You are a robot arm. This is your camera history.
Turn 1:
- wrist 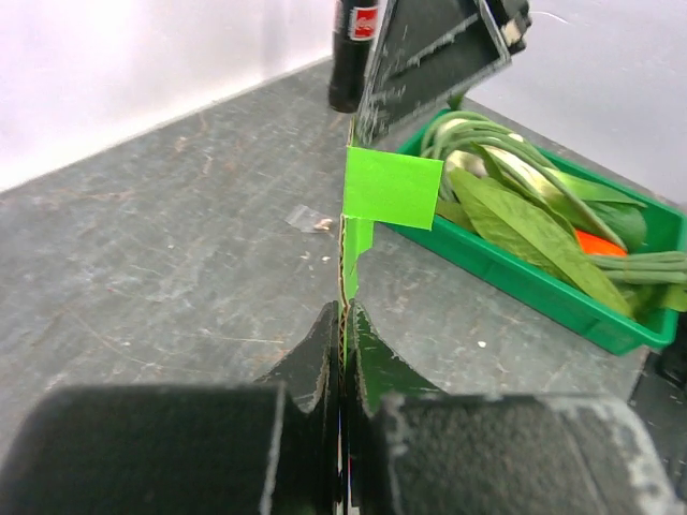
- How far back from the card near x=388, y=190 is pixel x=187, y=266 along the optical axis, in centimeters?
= 35.3
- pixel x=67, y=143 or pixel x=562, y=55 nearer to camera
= pixel x=67, y=143
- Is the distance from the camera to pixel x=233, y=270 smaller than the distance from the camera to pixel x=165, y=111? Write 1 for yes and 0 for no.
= 1
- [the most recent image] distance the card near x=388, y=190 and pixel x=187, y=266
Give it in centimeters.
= 40.5
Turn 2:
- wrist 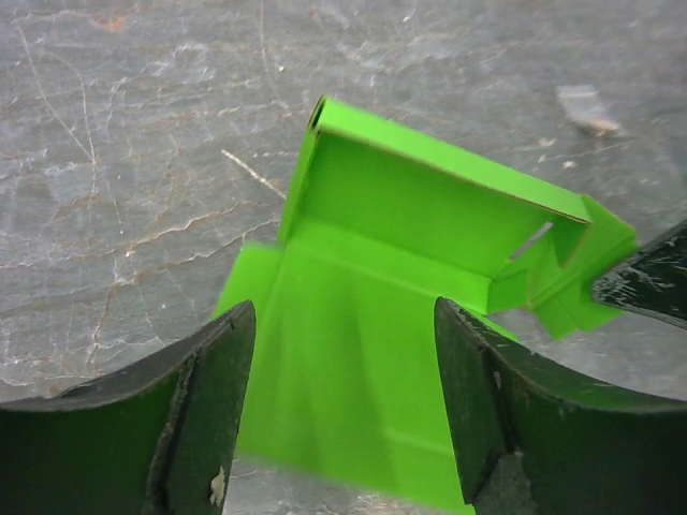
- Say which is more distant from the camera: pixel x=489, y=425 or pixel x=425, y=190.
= pixel x=425, y=190
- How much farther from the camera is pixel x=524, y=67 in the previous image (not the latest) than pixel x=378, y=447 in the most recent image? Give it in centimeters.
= 55.6
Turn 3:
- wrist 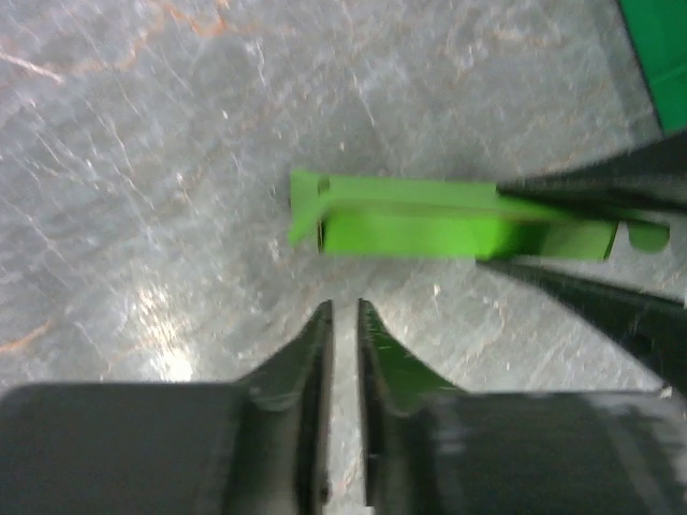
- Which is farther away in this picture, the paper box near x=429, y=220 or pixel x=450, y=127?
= pixel x=450, y=127
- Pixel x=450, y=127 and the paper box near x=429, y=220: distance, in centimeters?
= 11.9
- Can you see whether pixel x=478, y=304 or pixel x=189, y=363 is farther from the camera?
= pixel x=478, y=304
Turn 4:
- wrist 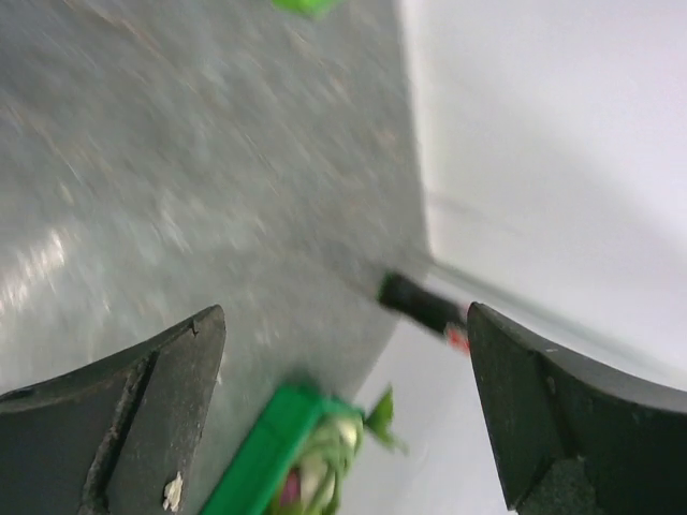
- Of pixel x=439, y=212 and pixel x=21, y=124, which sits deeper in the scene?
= pixel x=439, y=212
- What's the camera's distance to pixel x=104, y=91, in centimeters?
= 18.8
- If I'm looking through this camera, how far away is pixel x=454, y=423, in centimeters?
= 80.8
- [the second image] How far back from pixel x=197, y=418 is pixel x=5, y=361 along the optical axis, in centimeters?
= 10.3
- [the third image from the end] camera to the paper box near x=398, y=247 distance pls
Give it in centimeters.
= 22.9
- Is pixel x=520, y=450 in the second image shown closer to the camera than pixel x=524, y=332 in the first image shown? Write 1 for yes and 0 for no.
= 1
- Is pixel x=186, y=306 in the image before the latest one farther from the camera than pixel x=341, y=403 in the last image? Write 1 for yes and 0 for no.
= 0
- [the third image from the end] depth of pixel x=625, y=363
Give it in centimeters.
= 25.9
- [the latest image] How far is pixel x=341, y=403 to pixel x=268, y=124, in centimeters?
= 37.5
